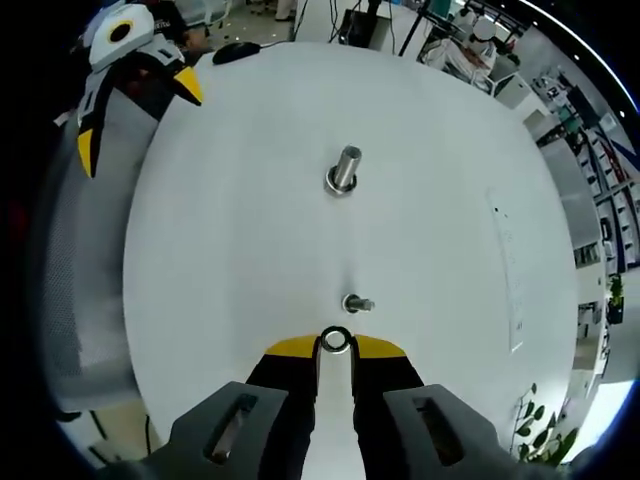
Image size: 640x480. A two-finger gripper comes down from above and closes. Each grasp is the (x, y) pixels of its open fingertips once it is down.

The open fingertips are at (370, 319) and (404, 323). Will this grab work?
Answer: No

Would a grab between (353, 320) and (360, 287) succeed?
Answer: Yes

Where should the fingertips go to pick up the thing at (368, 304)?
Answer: [[338, 300], [376, 307]]

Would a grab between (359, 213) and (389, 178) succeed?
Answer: No

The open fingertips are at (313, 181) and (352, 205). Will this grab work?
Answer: No

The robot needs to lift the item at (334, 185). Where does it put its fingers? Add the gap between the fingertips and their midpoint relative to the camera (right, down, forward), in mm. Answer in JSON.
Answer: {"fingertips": [[328, 164], [361, 177]], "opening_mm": 37, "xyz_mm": [18, -75, 209]}

